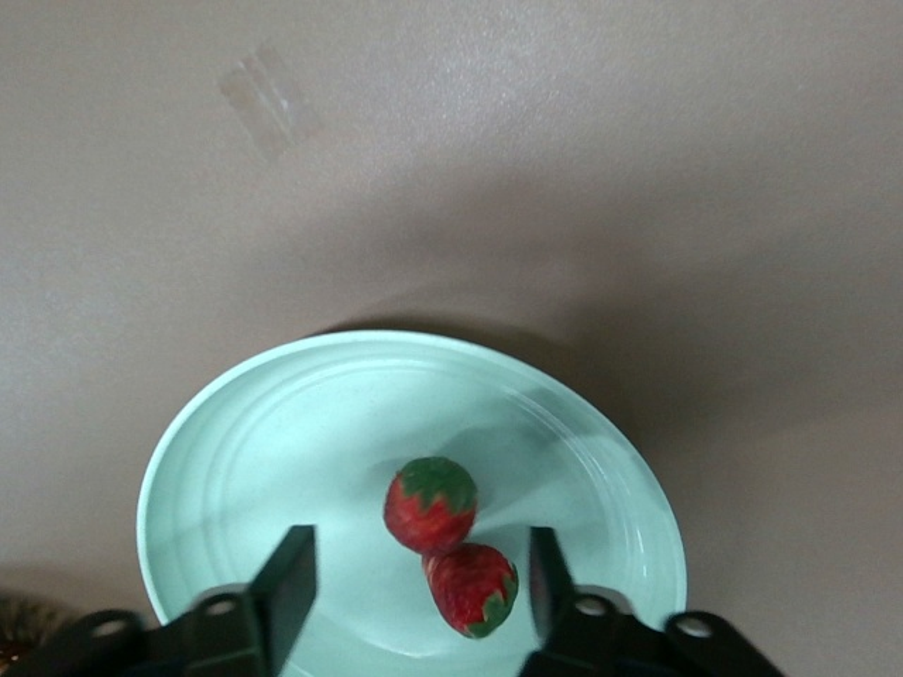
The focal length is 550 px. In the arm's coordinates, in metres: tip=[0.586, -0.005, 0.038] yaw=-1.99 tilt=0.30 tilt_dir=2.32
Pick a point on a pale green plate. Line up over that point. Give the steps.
Pale green plate: at (254, 423)
Spot straight below the gripper: (430, 516)
Offset right in the image ≈ -0.069 m
Offset up in the image ≈ 0.020 m
Image right, in the arm's axes = (cos(yaw), sin(yaw)) = (cos(-1.99), sin(-1.99)) = (-0.407, -0.913)
Image up, in the arm's axes = (-sin(yaw), cos(yaw)) = (0.913, -0.407)
Move = offset right * image right + offset up * image up = -0.069 * (-0.407, -0.913) + 0.020 * (0.913, -0.407) = (0.046, 0.055) m
Goal = tip + move = (0.586, -0.005) + (0.046, 0.055) = (0.632, 0.050) m
Distance to move = sqrt(0.046^2 + 0.055^2) = 0.072 m
Lined up before moving (within 0.02 m)? 0.072 >= 0.02, so no
